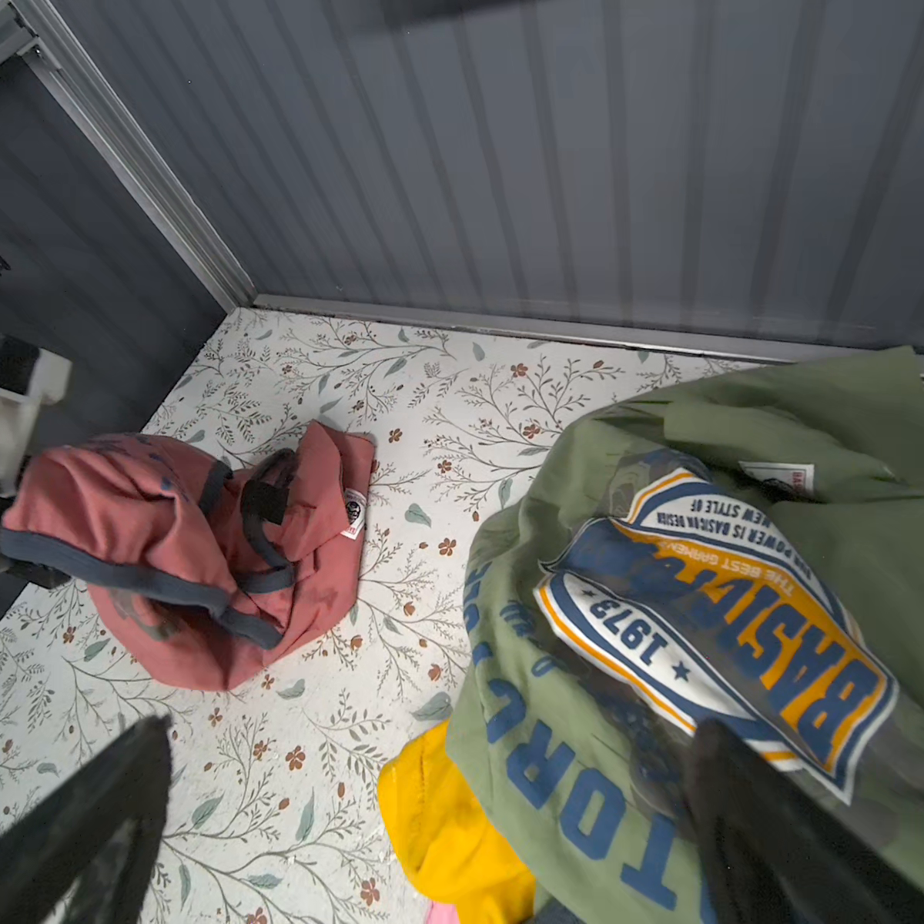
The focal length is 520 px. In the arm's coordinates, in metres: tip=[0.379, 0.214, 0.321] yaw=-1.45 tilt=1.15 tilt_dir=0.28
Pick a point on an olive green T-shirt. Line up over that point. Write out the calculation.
Olive green T-shirt: pixel (917, 560)
Going straight down, the gripper lands at: (545, 816)
Error right in the picture ≈ 0.183 m
Error up in the picture ≈ 0.094 m
Picture right, in the arm's axes = (cos(yaw), sin(yaw)) = (cos(-1.45), sin(-1.45)) = (0.121, -0.993)
Picture up, in the arm's axes = (-sin(yaw), cos(yaw)) = (0.993, 0.121)
Move = error right × picture right + error up × picture up = 0.183 × (0.121, -0.993) + 0.094 × (0.993, 0.121) = (0.115, -0.170) m
New position = tip + move = (0.379, 0.214) + (0.115, -0.170) = (0.494, 0.044) m
Length of the move = √(0.115² + (-0.170)²) = 0.205 m
Lined up to begin with (within 0.02 m)? 0.205 ≥ 0.02, so no
